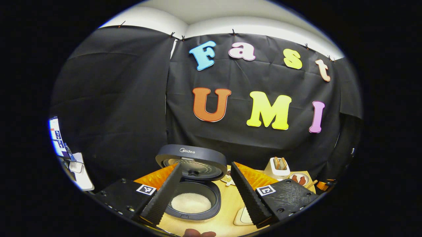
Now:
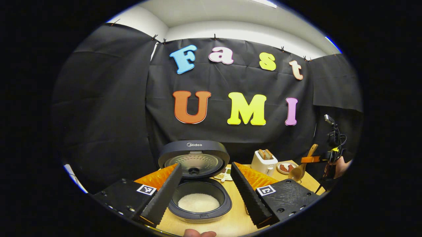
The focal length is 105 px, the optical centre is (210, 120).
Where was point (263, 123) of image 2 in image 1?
[286, 127]
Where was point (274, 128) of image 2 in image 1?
[296, 134]
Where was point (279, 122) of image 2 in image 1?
[303, 128]
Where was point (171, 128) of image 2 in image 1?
[190, 125]
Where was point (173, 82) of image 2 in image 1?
[193, 78]
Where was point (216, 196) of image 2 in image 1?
[210, 198]
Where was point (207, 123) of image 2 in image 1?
[225, 123]
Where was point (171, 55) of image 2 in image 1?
[190, 51]
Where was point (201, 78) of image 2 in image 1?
[221, 75]
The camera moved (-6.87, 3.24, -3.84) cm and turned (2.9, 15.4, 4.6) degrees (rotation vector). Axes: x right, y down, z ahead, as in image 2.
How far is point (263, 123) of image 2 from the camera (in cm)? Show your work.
Same point in image 1: (286, 127)
Lens distortion: too large to triangulate
Depth by eye ~ 80.8 cm
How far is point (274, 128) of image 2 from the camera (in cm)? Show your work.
Same point in image 1: (296, 134)
Lens distortion: too large to triangulate
Depth by eye ~ 80.3 cm
